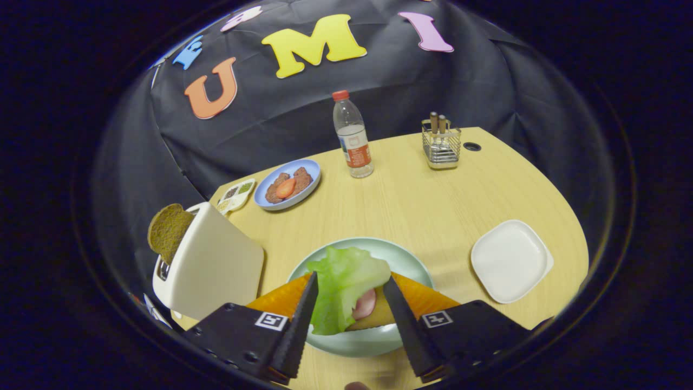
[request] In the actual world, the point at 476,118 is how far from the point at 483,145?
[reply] roughly 34.4 centimeters
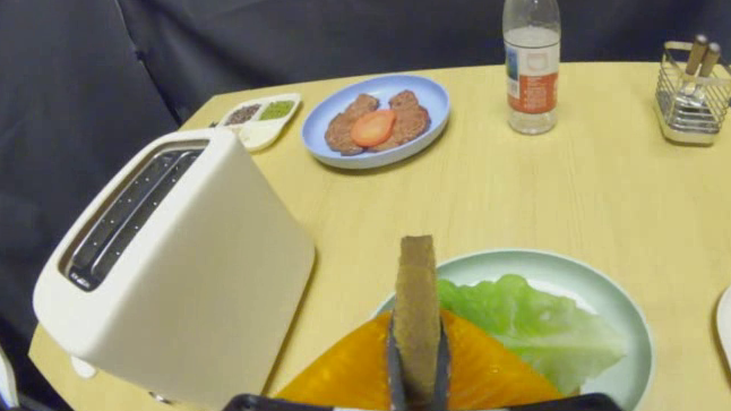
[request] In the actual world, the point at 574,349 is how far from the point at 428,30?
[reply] roughly 67.6 centimeters
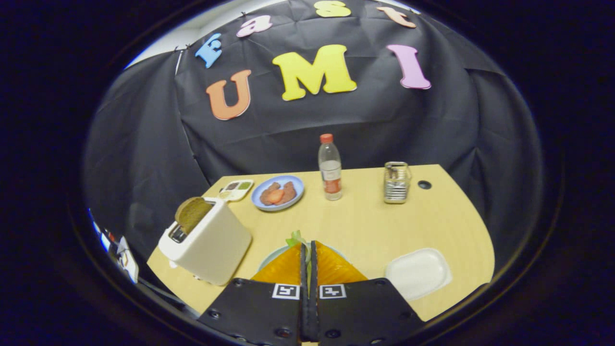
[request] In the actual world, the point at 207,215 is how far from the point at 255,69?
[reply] roughly 80.7 centimeters
